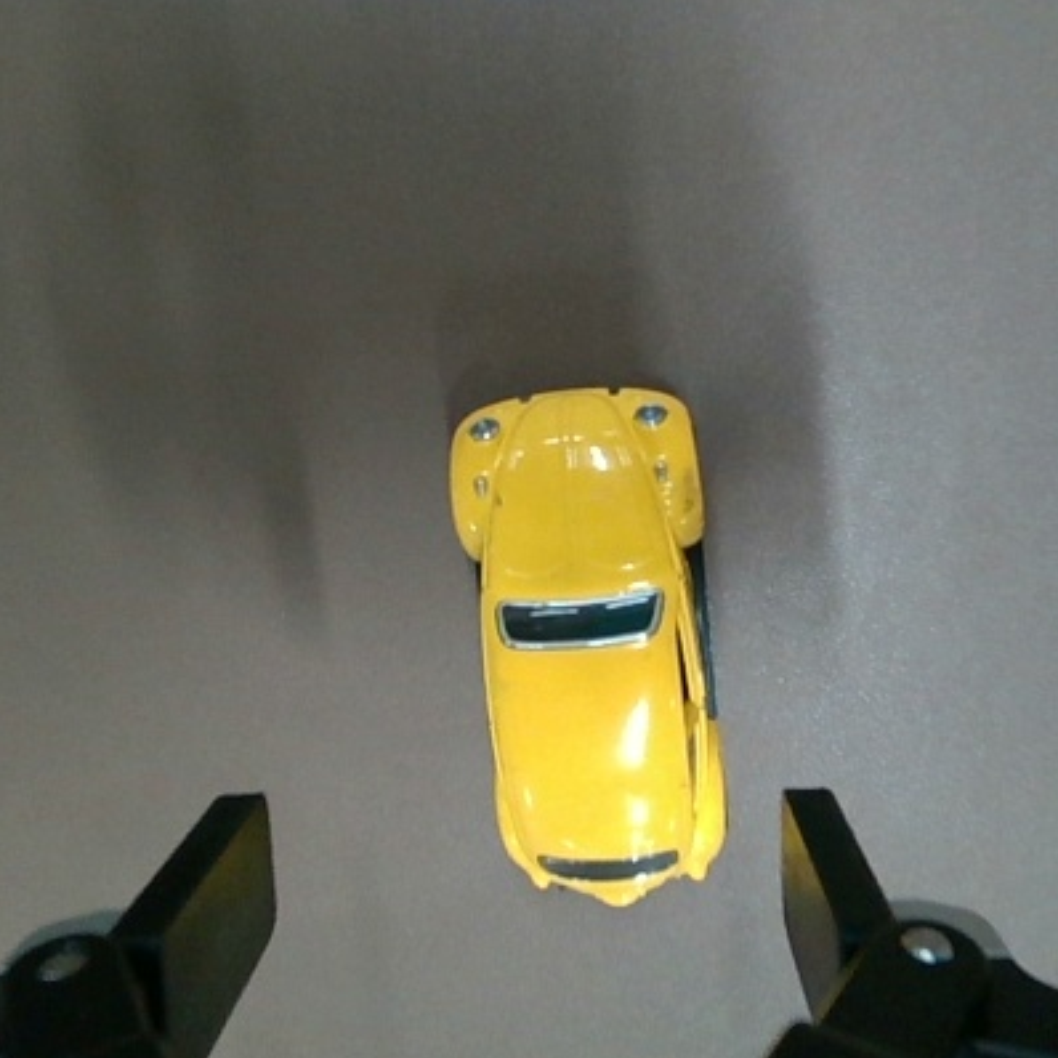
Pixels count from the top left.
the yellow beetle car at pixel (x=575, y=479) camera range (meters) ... 0.181
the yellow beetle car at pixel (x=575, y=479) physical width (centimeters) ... 4.1
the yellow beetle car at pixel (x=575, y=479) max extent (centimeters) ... 9.4
